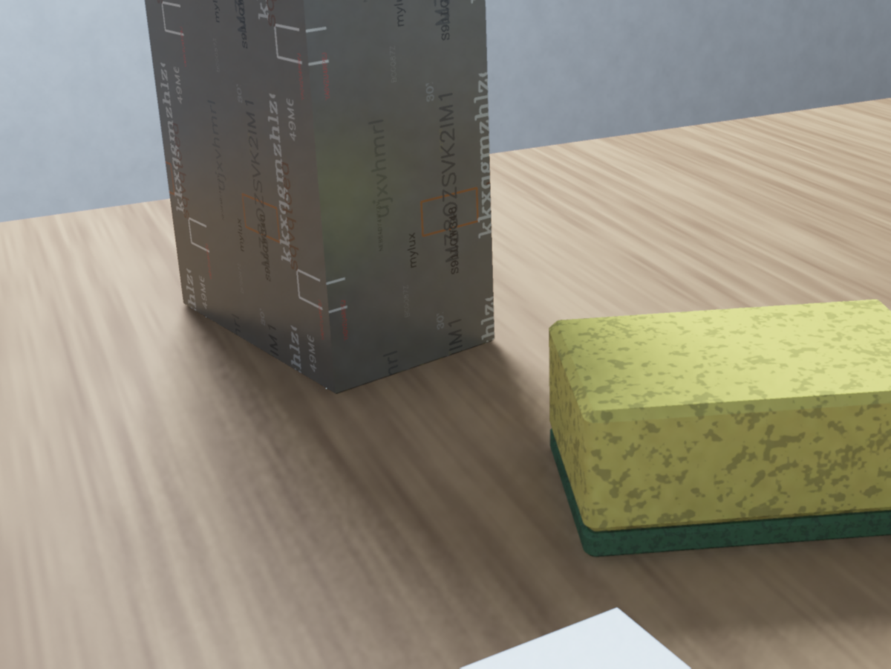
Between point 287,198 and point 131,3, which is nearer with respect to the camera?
point 287,198

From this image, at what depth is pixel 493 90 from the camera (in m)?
3.577

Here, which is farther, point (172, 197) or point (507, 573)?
point (172, 197)

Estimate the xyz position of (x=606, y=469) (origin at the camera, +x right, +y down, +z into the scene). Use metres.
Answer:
(0.034, 0.029, 0.269)

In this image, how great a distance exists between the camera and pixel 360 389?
0.364m

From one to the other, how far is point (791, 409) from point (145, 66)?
2.920 meters

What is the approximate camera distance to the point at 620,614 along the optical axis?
198 millimetres

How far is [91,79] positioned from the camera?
294.0 centimetres

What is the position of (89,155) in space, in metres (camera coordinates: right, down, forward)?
(-0.845, -0.424, 2.991)

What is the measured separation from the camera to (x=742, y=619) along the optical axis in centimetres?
25.5

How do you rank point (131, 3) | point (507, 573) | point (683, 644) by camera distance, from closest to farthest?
point (683, 644), point (507, 573), point (131, 3)

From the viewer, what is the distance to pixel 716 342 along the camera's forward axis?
29.6 cm

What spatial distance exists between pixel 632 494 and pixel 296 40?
14.7cm

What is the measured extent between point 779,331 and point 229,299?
7.08 inches

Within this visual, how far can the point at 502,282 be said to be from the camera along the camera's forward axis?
44.2cm

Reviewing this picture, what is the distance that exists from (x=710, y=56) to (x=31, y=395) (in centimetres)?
386.1

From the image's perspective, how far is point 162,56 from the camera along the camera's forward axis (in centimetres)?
39.5
